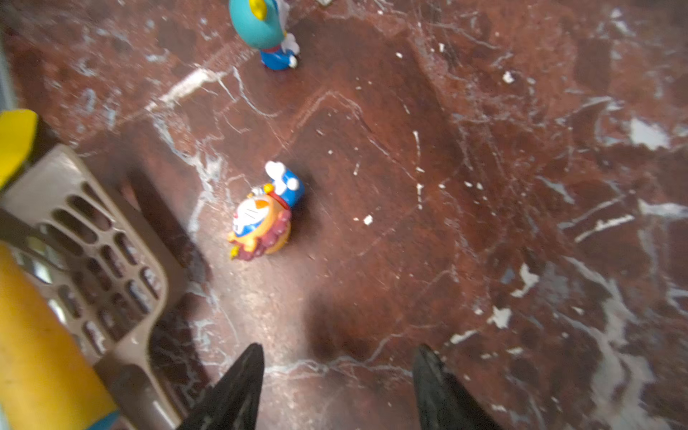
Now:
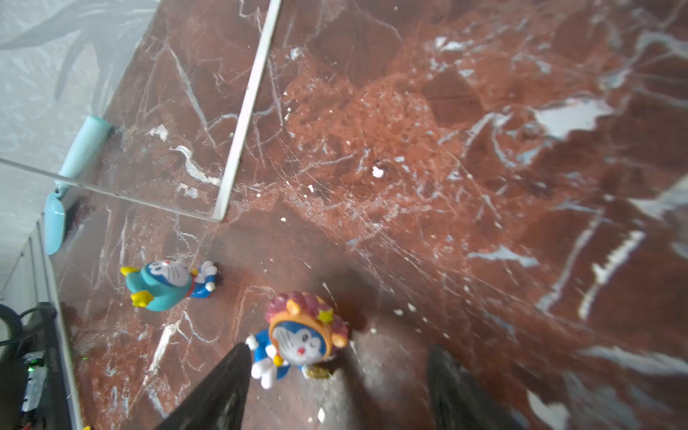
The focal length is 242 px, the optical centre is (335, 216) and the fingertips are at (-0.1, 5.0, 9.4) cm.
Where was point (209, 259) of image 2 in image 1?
[293, 35]
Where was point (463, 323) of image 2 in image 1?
[509, 213]
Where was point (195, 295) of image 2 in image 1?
[270, 58]
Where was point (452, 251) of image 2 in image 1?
[528, 167]
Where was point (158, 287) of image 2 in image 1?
[271, 12]
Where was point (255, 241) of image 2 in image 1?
[358, 54]
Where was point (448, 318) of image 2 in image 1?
[501, 205]
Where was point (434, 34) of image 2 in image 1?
[616, 4]
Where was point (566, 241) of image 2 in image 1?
[596, 201]
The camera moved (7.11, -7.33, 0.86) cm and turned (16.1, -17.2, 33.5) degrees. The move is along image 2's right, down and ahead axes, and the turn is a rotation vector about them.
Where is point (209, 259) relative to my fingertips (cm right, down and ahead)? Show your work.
In image 1: (293, 35)
Lens distortion: small, but non-square pixels can throw off triangulation
Depth by eye ≈ 17.9 cm
Right of the camera ≈ -9.3 cm
Down from the camera ≈ 3.0 cm
From the fingertips = (right, down, depth) − fingertips = (-9.3, 3.0, 17.9) − (-0.1, 5.0, 9.4) = (-9.2, -2.0, 8.5) cm
Between the fingers? no
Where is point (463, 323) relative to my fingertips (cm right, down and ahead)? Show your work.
In image 1: (509, 213)
Lens distortion: small
With the camera's turn undone = (509, 213) rotated by (-16.1, 17.2, -33.5) degrees = (619, 138)
Shift in y = 138 − 323 = -185 px
Pixels from centre = 138 − 216 = -78 px
Depth = (focal length × move down − pixels from centre × move ahead) / shift = (242 × (-7.33) − (-78) × 0.86) / (-185) = (-1773.86 − (-67.08)) / (-185) = -1706.78 / (-185) = 9.2 cm
Right of the camera ≈ 4.9 cm
Down from the camera ≈ 3.8 cm
From the fingertips = (right, down, depth) − fingertips = (4.9, 3.8, 9.2) − (-0.1, 5.0, 9.4) = (5.0, -1.2, -0.2) cm
Between the fingers? maybe
